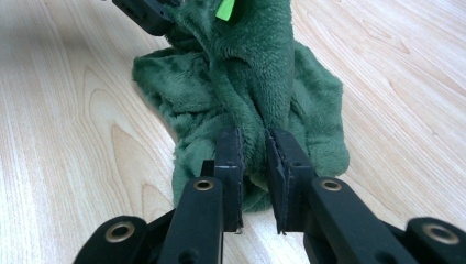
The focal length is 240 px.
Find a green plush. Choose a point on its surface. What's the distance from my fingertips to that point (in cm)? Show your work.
Where the fingertips would meet: pixel (251, 145), depth ~ 11.2 cm
Green plush: pixel (236, 76), depth ~ 11.8 cm
Forward = object depth - fingertip depth = 11.8 - 11.2 = 0.6 cm
Right of the fingertips ~ -0.7 cm
Down from the fingertips ~ -3.4 cm
Distance = sqrt(forward**2 + right**2 + down**2) = sqrt(0.6**2 + (-0.7)**2 + (-3.4)**2) = 3.5 cm
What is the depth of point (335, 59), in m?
0.233
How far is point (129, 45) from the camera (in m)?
0.230
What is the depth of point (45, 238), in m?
0.143
